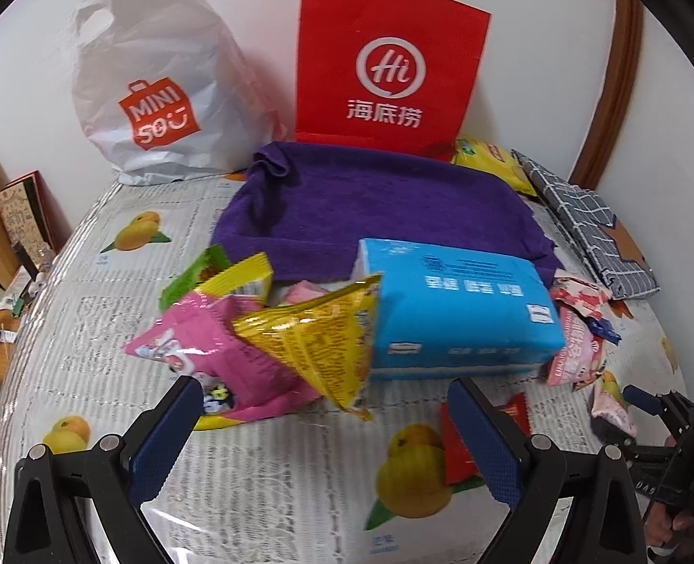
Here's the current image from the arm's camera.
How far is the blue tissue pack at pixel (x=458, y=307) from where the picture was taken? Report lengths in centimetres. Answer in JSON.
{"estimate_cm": 17.3}
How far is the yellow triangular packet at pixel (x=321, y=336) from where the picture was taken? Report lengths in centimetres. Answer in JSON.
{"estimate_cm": 13.3}
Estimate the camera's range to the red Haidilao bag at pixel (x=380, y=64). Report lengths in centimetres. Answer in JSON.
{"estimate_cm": 28.7}
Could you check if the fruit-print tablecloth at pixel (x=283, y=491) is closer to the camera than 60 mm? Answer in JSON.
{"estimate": false}
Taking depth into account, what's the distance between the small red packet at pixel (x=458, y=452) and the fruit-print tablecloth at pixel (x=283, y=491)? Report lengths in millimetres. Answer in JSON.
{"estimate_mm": 108}
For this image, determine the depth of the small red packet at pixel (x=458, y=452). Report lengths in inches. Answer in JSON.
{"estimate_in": 6.1}
